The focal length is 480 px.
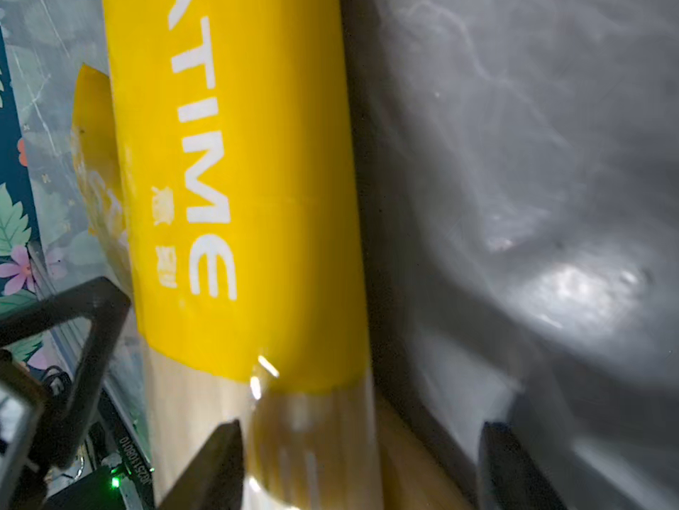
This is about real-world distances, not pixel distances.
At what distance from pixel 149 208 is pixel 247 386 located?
45 millimetres

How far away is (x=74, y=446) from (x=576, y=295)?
0.638 feet

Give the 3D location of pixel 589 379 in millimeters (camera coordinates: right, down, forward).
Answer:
(44, 20, 87)

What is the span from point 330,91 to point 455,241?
38 millimetres

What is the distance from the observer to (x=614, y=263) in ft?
0.250

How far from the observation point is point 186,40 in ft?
0.300

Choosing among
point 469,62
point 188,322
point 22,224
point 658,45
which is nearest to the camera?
point 658,45

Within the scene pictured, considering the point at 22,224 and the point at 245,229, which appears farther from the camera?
the point at 22,224

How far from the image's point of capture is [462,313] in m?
0.104

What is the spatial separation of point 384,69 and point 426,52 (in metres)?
0.012

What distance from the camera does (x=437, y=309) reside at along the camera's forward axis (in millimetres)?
109

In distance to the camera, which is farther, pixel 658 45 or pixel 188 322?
pixel 188 322

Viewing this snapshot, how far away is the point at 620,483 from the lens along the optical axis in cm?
8.9

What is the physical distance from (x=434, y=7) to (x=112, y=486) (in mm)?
95

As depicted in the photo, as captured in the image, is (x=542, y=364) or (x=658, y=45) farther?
(x=542, y=364)

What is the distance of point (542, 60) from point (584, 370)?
51 millimetres

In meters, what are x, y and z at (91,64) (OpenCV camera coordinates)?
(-0.127, -0.093, 0.238)

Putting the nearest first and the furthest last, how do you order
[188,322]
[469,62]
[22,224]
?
[469,62]
[188,322]
[22,224]

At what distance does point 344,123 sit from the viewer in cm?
9.7

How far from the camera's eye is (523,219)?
0.281 ft

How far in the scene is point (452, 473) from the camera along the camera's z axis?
4.81 inches

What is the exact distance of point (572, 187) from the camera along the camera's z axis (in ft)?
0.252

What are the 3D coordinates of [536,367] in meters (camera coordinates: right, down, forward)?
(0.038, 0.019, 0.094)
